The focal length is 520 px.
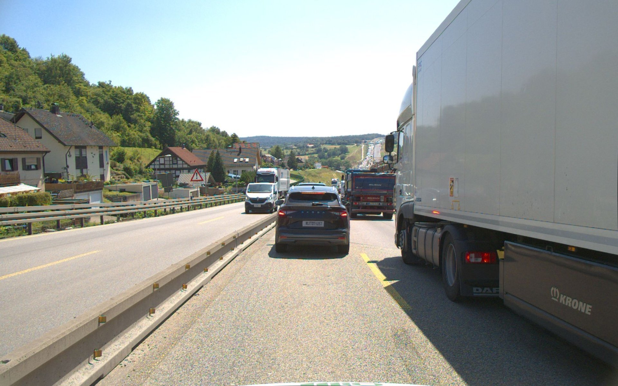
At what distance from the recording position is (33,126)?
71.9m

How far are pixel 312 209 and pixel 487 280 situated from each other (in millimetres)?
5742

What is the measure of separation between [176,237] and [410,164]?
8940 millimetres

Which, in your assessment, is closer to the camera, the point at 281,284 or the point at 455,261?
the point at 455,261

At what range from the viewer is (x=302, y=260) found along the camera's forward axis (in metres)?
11.4

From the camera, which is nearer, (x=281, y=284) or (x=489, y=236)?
(x=489, y=236)

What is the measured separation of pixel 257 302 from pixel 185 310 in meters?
0.96

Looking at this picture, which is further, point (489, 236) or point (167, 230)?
point (167, 230)

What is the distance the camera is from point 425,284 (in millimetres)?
8524

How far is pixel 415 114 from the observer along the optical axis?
1032cm

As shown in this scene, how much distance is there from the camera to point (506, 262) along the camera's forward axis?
651cm

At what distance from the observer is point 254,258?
460 inches

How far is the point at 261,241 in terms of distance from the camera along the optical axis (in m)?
15.5

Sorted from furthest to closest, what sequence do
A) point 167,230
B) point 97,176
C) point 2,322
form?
point 97,176 > point 167,230 > point 2,322

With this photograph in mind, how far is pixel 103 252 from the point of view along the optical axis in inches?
493

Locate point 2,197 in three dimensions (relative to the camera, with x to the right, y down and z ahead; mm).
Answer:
(-27784, 702, 46364)

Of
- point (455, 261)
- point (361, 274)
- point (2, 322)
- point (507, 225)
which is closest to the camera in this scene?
point (507, 225)

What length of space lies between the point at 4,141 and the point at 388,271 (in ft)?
177

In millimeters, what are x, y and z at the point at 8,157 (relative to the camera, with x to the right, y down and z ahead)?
(-30281, -3084, 51478)

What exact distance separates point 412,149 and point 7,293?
743cm

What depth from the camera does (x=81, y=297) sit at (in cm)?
725

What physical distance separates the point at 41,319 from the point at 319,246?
6965 millimetres

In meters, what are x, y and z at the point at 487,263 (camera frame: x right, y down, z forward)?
(2.17, 0.88, 6.49)
